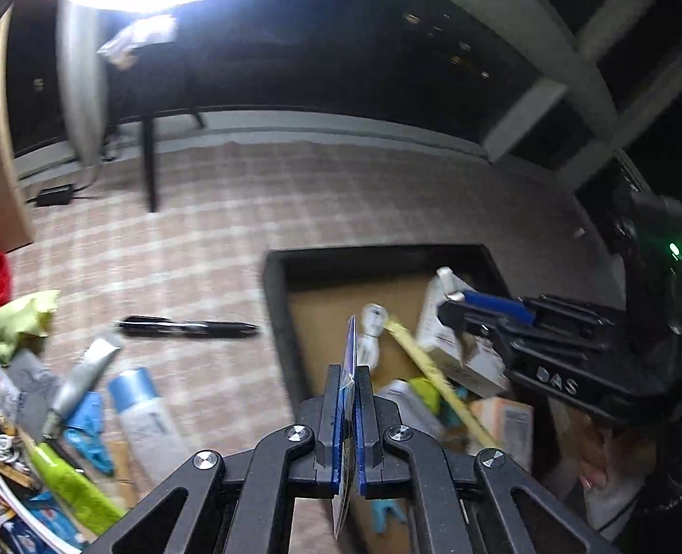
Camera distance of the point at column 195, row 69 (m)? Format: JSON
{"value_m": 0.284}
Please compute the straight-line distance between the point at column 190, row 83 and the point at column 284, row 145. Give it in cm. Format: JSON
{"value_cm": 17.3}
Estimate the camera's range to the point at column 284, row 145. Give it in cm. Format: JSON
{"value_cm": 40.6}
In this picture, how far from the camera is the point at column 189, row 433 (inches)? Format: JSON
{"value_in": 7.8}
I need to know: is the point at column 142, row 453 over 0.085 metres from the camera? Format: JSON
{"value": true}
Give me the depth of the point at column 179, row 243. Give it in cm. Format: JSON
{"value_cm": 27.4}
